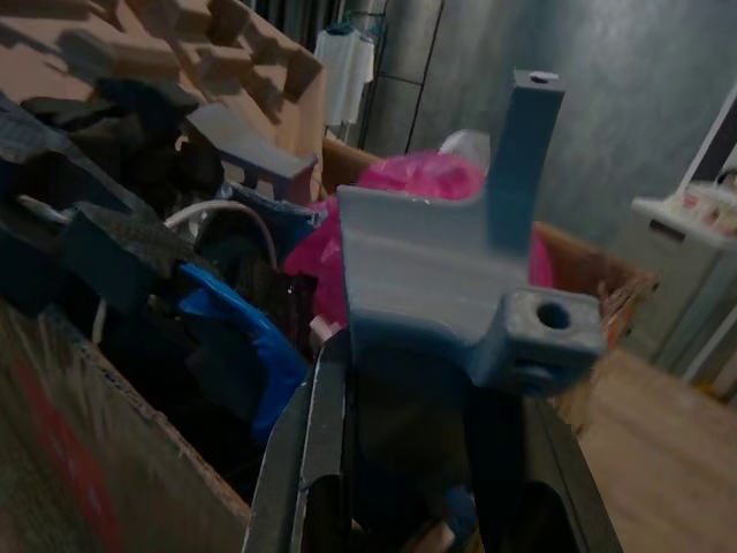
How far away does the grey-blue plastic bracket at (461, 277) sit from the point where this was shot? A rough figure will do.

Roughly 3 in.

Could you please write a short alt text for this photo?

A gripper holds a grey-blue part in front of a box full of mixed items in a dim room.

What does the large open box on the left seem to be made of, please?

It seems to be made of brown cardboard.

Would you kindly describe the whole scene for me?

In a dimly lit room, a dark gripper holds up a pale grey-blue part with a hole in its block-like end. Behind it is an open box cluttered with dark pieces, a bright blue item and something bright pink that looks like a plastic bag. Further back are a grey wall, a hanging white garment and a pale cabinet.

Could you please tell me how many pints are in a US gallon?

Eight pints.

